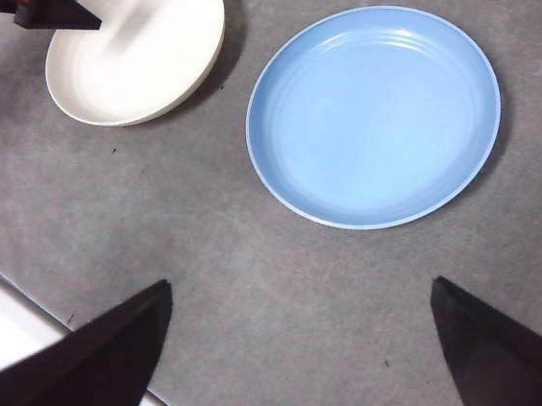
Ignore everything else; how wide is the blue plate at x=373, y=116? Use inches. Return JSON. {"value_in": 7.8}
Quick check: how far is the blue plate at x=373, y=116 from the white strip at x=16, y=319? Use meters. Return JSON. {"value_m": 0.357}
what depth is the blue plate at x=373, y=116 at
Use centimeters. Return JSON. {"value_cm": 36.5}
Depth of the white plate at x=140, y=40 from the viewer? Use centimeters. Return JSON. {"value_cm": 45.4}
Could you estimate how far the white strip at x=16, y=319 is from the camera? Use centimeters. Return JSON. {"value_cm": 38.2}
